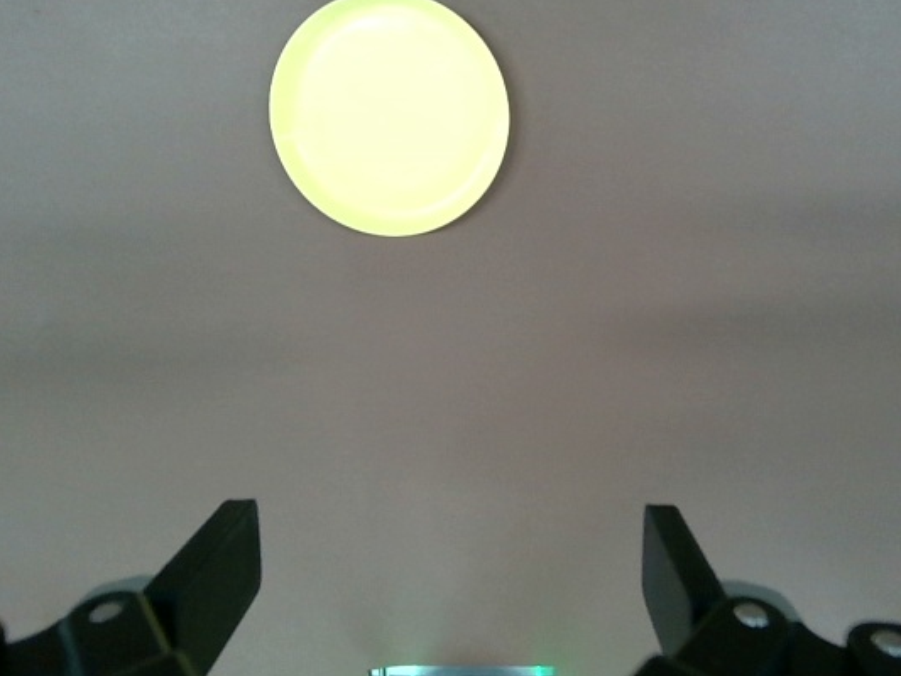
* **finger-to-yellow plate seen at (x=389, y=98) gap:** 409 mm
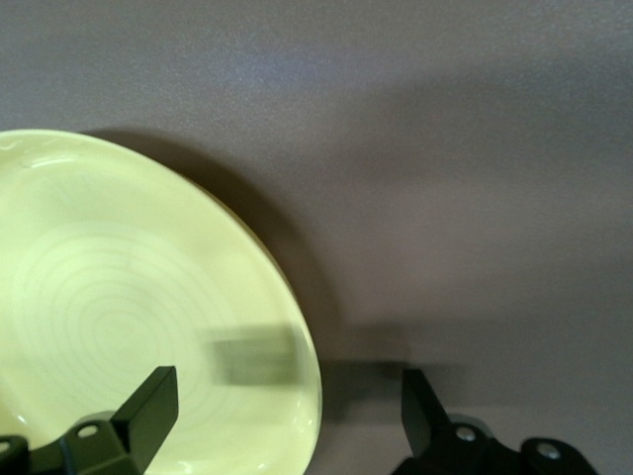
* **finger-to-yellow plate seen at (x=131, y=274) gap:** 79 mm
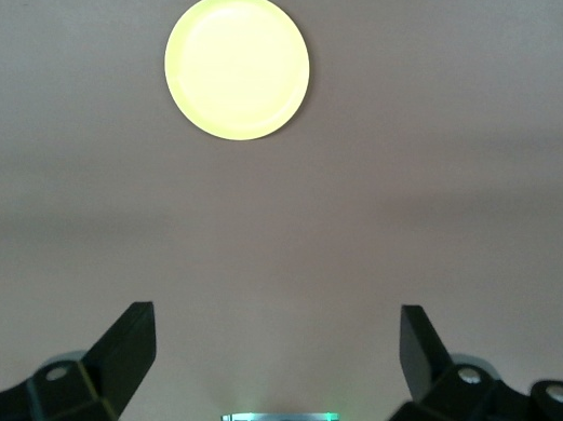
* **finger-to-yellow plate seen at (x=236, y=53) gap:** 437 mm
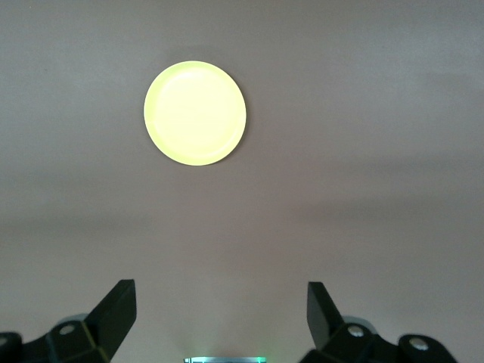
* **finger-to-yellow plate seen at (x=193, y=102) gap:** 432 mm
